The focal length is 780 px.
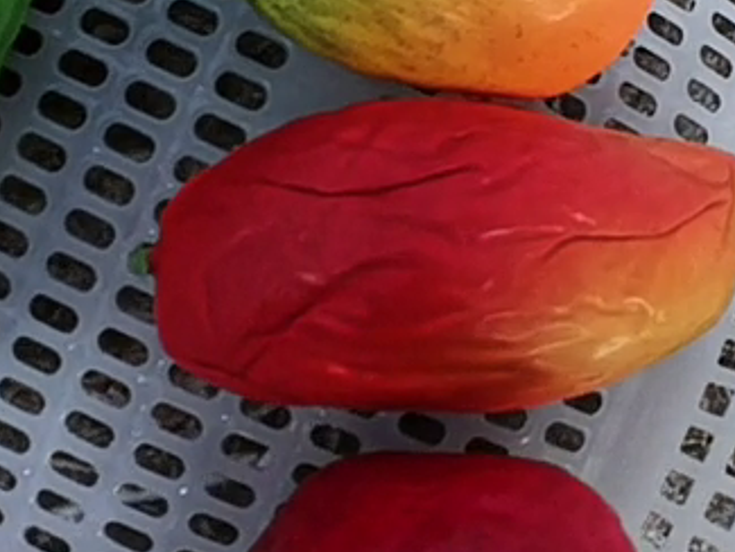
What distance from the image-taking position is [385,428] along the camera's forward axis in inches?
6.34

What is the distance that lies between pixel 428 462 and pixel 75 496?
0.262ft

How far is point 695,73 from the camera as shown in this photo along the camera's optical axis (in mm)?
167

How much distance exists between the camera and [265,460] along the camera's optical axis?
0.519 feet

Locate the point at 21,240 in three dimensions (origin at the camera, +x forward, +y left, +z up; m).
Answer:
(0.148, 0.071, 0.006)

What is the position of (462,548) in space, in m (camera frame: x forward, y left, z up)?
(0.103, -0.013, -0.038)

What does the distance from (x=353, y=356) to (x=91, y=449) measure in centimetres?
7.1

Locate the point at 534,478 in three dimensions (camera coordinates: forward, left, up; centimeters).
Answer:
(11.4, -2.5, -3.1)

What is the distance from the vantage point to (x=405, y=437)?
162mm

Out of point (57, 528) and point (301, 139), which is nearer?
point (301, 139)

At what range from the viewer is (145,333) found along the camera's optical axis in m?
0.152

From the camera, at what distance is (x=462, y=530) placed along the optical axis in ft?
0.343

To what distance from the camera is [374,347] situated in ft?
0.369

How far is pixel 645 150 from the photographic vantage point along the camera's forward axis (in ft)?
0.410

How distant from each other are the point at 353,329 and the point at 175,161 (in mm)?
61

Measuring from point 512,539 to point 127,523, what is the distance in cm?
8.7

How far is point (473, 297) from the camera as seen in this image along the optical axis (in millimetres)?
111

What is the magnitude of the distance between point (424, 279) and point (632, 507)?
0.293ft

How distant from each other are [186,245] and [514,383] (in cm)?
5.4

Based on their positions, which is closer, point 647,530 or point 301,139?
point 301,139
